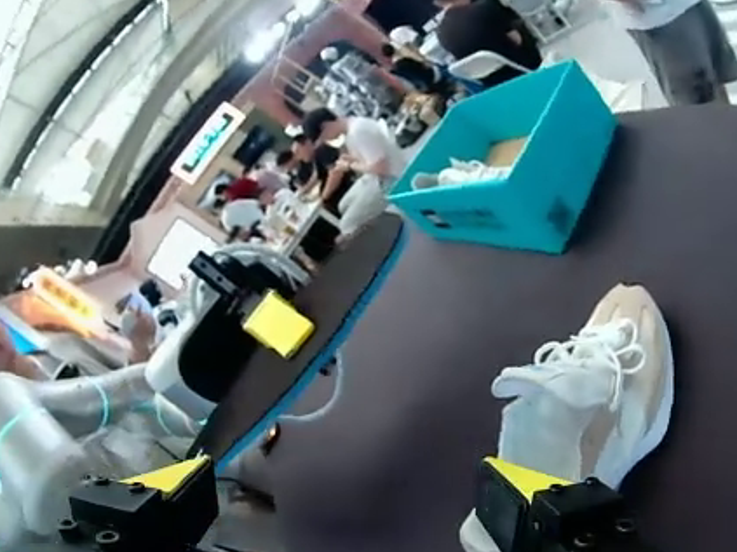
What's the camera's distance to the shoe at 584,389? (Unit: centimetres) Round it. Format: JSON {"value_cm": 20}
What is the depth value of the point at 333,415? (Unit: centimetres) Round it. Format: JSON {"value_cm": 67}
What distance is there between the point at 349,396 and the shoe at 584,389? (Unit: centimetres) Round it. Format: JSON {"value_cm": 53}
